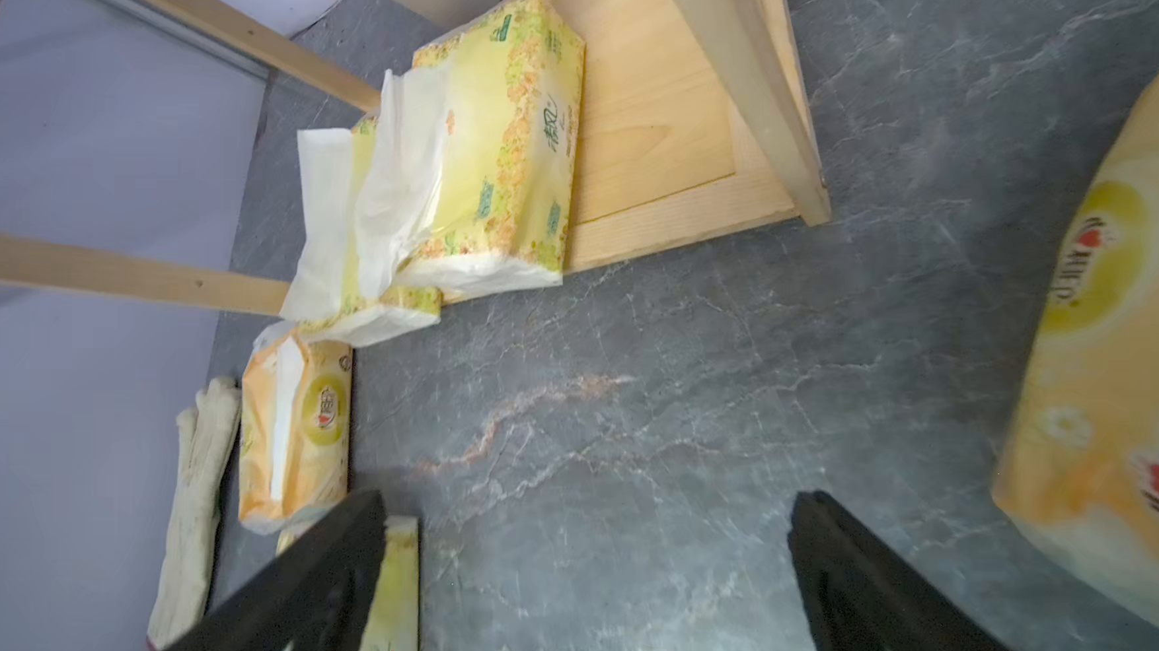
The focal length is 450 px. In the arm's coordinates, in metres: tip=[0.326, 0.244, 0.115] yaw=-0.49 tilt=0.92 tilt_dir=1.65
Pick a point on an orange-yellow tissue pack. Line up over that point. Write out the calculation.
Orange-yellow tissue pack: pixel (1105, 470)
Spot straight below the gripper: (734, 469)
Error right in the image ≈ 0.095 m
Error up in the image ≈ 0.010 m
Image right, in the arm's axes = (cos(yaw), sin(yaw)) = (cos(-0.49), sin(-0.49)) = (0.882, -0.471)
Image up, in the arm's axes = (-sin(yaw), cos(yaw)) = (0.471, 0.882)
Move = error right × image right + error up × image up = 0.095 × (0.882, -0.471) + 0.010 × (0.471, 0.882) = (0.089, -0.036) m
New position = tip + move = (0.326, 0.244) + (0.089, -0.036) = (0.415, 0.208) m
Distance to move = √(0.089² + (-0.036)²) = 0.096 m
Lined up to begin with (within 0.02 m)? 0.096 ≥ 0.02, so no
